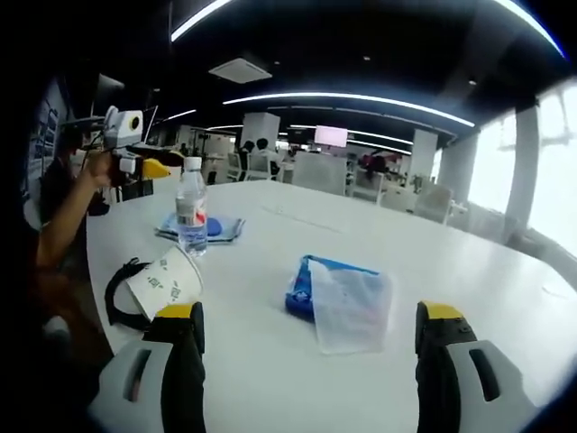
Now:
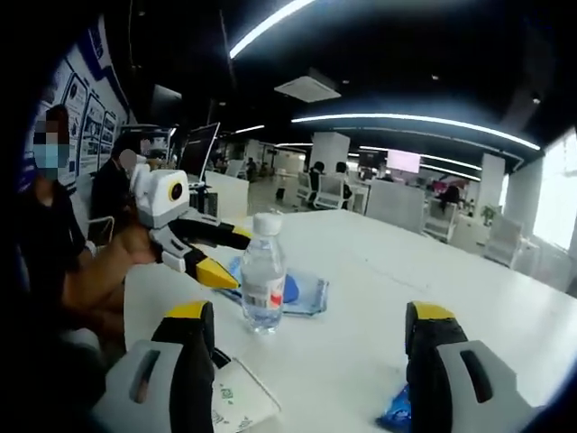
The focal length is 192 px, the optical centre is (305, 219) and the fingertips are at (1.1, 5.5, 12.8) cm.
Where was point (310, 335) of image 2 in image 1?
[229, 254]
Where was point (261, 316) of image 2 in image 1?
[190, 235]
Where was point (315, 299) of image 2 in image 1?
[233, 230]
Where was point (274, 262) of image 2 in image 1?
[197, 186]
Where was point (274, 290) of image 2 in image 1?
[198, 208]
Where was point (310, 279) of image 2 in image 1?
[231, 219]
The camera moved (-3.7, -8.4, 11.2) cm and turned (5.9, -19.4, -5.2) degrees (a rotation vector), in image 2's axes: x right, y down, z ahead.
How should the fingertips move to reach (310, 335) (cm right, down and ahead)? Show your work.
Match in image 1: (229, 254)
Lens distortion: too large to triangulate
Estimated depth ≈ 25.9 cm
Right of the camera ≈ 0.8 cm
Down from the camera ≈ 17.9 cm
Offset = (right, down, depth) − fingertips = (0.8, 17.9, 25.9) − (1.1, 5.5, 12.8) = (-0.3, 12.4, 13.1) cm
Between the fingers? no
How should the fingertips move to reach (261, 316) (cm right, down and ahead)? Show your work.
Match in image 1: (190, 235)
Lens distortion: too large to triangulate
Estimated depth ≈ 22.4 cm
Right of the camera ≈ -5.8 cm
Down from the camera ≈ 12.7 cm
Offset = (right, down, depth) − fingertips = (-5.8, 12.7, 22.4) − (1.1, 5.5, 12.8) = (-6.9, 7.2, 9.6) cm
Between the fingers? no
